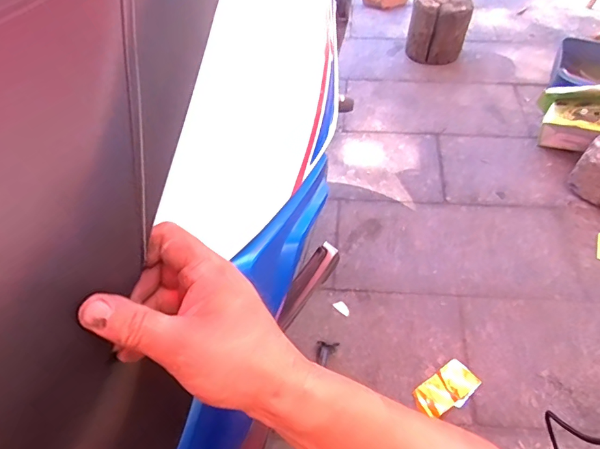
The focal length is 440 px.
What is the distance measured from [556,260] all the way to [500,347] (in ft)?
1.085

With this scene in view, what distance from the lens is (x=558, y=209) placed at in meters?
1.226

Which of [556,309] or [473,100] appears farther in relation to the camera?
[473,100]

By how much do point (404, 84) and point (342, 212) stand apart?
718mm

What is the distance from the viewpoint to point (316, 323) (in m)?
0.996

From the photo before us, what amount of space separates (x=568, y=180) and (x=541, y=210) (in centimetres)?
11.6

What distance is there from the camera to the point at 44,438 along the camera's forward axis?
26.3 cm

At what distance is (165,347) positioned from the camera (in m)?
0.256

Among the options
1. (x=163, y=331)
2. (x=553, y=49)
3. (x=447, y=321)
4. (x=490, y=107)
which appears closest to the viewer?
(x=163, y=331)

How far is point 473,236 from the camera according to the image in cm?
113.6

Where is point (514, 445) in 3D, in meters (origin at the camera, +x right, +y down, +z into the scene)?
(0.424, 0.437, 0.803)

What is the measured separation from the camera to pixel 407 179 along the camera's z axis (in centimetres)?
130.3

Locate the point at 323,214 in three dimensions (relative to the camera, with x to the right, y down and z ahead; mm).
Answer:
(67, -25, 1215)

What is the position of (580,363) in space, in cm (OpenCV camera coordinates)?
(62.9, 31.2, 91.0)

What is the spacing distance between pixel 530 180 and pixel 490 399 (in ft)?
2.413

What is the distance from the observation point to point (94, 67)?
0.860 feet

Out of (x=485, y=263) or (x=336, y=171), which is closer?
(x=485, y=263)

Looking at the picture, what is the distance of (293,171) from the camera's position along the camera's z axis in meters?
0.431

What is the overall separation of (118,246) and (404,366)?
0.789 meters

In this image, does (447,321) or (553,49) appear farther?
(553,49)

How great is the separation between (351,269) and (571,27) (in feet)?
5.458

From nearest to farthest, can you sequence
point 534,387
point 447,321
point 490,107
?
point 534,387
point 447,321
point 490,107

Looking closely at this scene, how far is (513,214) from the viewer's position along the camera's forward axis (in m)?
1.194
